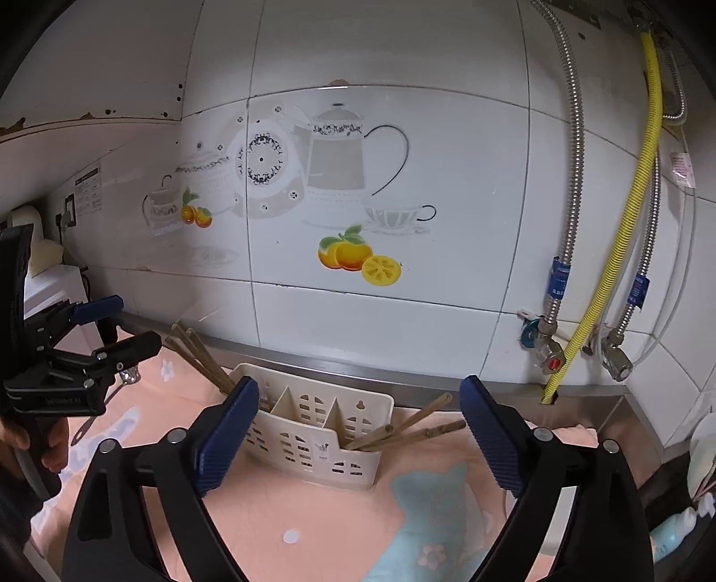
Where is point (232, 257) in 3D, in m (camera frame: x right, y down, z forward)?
(-0.172, -0.065, 0.350)

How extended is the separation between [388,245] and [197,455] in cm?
27.7

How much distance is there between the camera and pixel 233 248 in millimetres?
343

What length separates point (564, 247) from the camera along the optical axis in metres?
0.227

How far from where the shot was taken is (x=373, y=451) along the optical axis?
0.263 m

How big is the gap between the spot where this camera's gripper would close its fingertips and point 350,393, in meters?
0.185

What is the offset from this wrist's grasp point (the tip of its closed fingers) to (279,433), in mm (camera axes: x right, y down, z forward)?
(-87, 105, 142)

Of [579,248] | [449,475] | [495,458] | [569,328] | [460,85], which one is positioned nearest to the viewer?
[495,458]

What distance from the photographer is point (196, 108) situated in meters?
0.261

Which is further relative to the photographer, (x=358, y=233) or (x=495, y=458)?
(x=358, y=233)

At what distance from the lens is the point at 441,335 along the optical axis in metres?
0.338

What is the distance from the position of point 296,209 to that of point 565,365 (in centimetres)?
41.5

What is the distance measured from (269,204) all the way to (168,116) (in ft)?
0.705

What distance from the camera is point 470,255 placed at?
28.9cm

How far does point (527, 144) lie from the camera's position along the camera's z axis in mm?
219

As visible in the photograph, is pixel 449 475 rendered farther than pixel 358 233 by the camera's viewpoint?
Yes

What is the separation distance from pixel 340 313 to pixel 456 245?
16.6 cm

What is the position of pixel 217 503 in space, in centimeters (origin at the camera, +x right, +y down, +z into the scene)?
(-18.6, 26.4, 25.8)

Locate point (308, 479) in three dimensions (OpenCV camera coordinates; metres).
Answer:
(-0.065, 0.235, 0.313)

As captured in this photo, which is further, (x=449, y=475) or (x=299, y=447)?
(x=449, y=475)

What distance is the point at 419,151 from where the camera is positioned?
0.252m

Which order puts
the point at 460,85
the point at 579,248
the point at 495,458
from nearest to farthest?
the point at 495,458 → the point at 460,85 → the point at 579,248

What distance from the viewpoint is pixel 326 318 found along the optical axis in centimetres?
36.1

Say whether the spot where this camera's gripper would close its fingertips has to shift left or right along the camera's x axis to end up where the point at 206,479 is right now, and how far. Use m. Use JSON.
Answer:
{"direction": "left", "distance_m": 0.048}

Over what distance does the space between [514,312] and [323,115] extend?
325 mm

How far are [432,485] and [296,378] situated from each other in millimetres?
242

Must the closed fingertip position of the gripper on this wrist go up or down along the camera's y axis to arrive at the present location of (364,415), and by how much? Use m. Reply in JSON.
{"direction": "down", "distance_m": 0.097}
